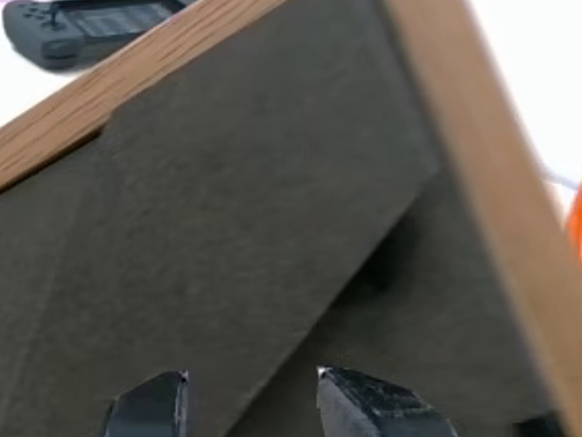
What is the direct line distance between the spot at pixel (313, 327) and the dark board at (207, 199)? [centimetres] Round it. The segment joining the spot at pixel (313, 327) and the dark board at (207, 199) has a length of 3 cm.
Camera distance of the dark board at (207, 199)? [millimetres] Along the camera's viewing axis, the dark board at (207, 199) is 132 mm out.
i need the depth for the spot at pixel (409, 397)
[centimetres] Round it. The spot at pixel (409, 397) has a depth from the camera of 9 cm.
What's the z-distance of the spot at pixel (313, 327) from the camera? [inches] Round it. The depth of the spot at pixel (313, 327) is 5 in.
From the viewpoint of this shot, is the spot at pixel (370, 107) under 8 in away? Yes.
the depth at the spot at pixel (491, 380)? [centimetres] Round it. The camera sees the spot at pixel (491, 380) at a depth of 12 cm.
